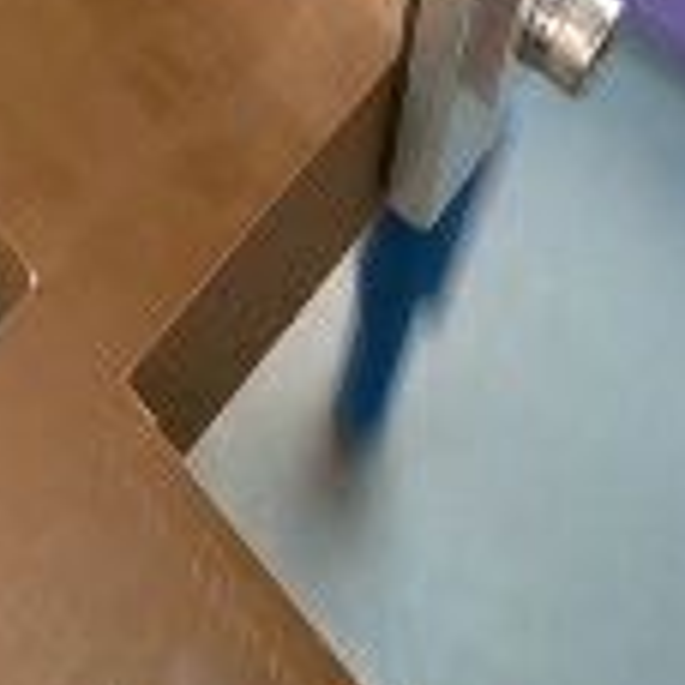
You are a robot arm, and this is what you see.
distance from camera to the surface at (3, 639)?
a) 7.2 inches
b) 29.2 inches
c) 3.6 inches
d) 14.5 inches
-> c
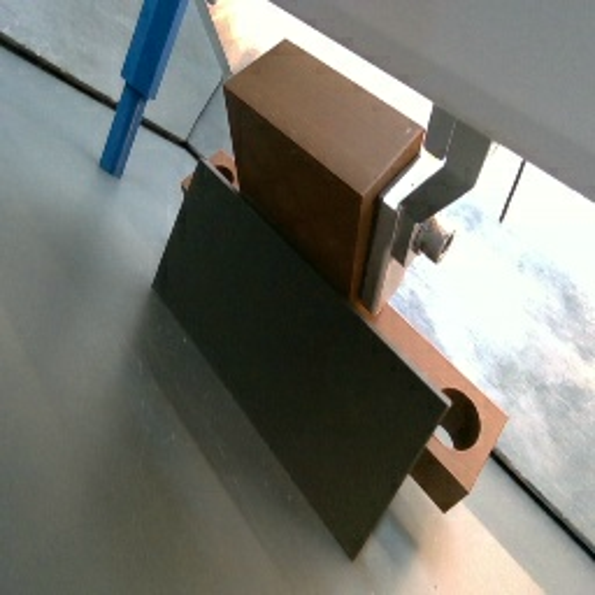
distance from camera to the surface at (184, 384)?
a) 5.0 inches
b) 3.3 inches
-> a
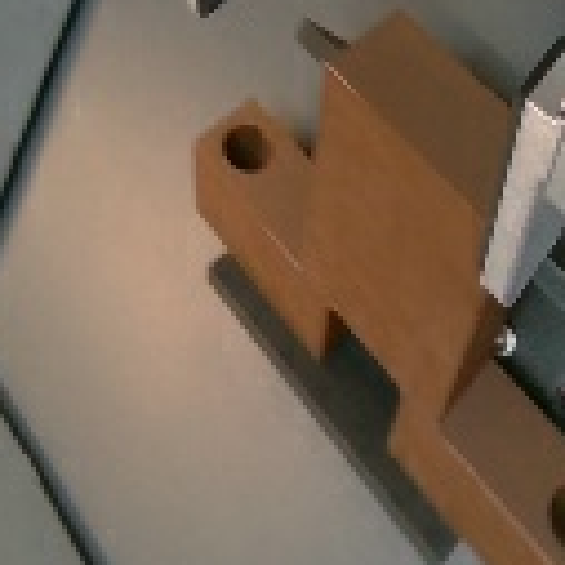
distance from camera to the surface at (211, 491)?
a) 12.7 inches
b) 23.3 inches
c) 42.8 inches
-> a
